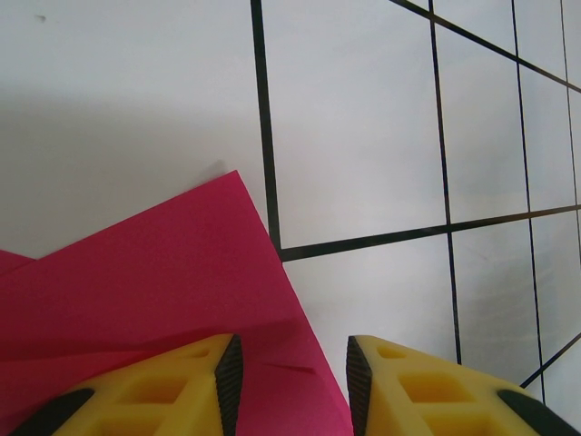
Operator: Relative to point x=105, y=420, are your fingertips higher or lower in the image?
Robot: Higher.
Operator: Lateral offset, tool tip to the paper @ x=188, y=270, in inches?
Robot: Left: 1.1 in.
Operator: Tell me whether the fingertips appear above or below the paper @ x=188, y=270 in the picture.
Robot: Below.
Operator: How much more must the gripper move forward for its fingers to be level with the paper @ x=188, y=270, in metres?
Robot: Around 0.007 m.
